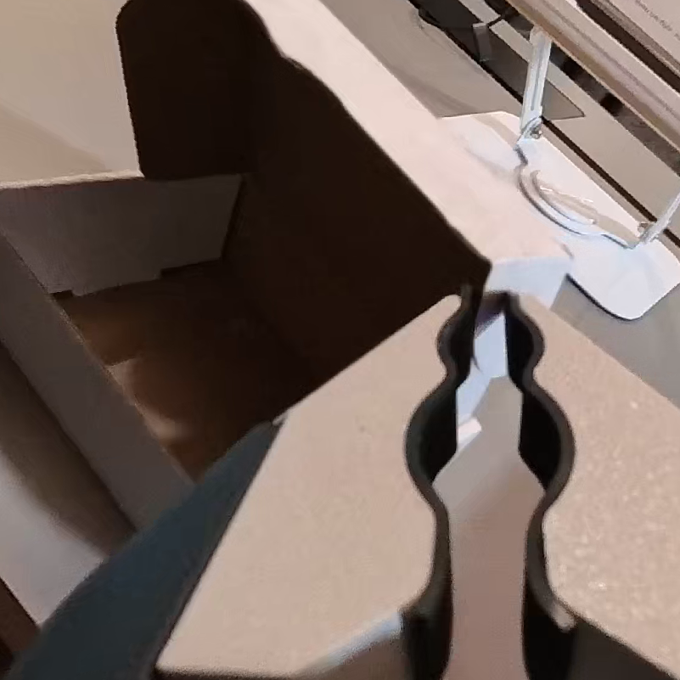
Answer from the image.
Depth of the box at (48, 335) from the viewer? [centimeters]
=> ~24.7 cm
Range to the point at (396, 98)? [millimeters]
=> ~173 mm
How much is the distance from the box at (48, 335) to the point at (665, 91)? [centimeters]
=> ~34.0 cm
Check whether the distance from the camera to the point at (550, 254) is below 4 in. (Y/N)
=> N
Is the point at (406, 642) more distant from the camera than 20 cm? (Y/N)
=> N
